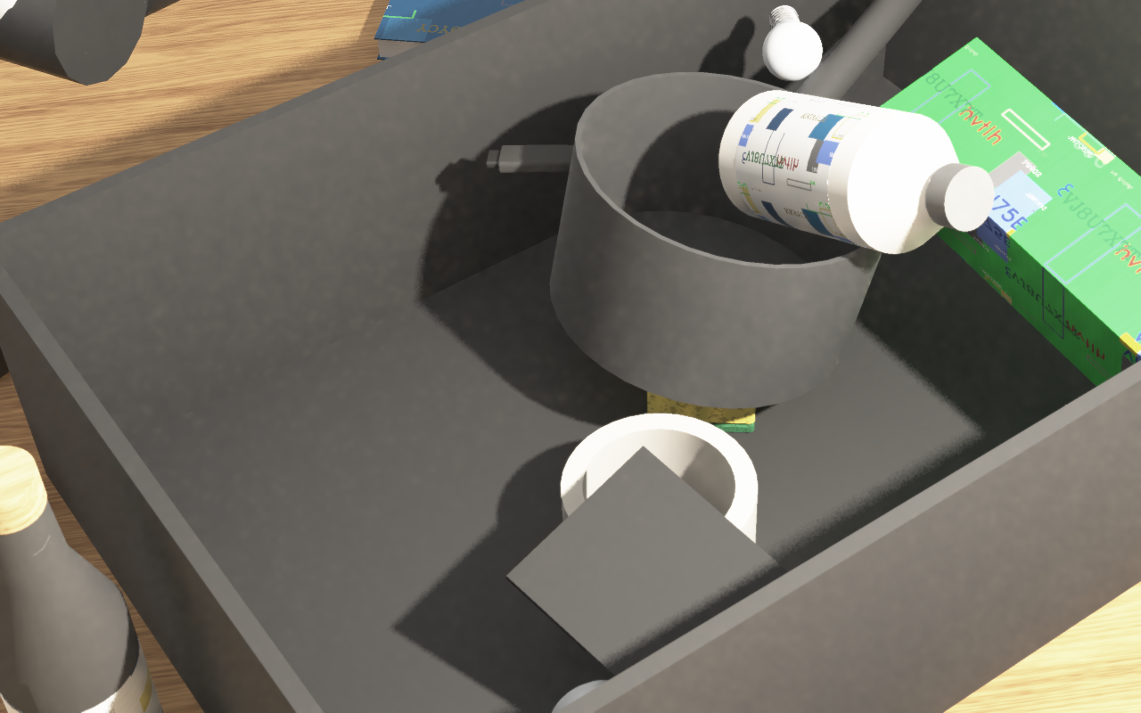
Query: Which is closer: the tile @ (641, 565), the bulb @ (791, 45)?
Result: the tile
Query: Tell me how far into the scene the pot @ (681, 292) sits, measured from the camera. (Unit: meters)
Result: 0.916 m
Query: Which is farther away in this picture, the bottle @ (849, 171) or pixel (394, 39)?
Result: pixel (394, 39)
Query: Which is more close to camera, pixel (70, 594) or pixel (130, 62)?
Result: pixel (70, 594)
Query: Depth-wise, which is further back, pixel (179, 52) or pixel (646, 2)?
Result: pixel (179, 52)
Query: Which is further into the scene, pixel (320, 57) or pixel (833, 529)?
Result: pixel (320, 57)
